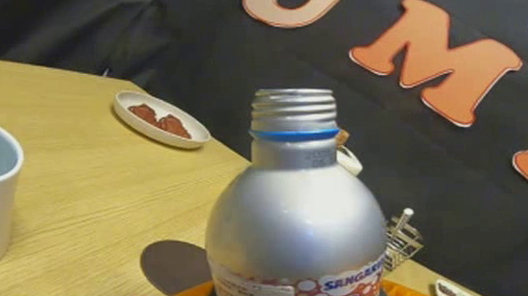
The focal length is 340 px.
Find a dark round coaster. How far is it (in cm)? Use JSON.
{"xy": [174, 266], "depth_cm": 30.5}
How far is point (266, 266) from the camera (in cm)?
9.6
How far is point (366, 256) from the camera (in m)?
0.102
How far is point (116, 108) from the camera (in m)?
0.535
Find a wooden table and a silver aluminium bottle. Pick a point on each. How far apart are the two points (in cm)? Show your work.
Wooden table: at (80, 193), depth ≈ 30.7 cm
Silver aluminium bottle: at (295, 237), depth ≈ 9.5 cm
Difference in the image plane ≈ 21.8 cm
Depth difference = 30.7 - 9.5 = 21.2 cm
Total distance = sqrt(difference in the image plane^2 + depth difference^2) = sqrt(21.8^2 + 21.2^2) = 30.4 cm
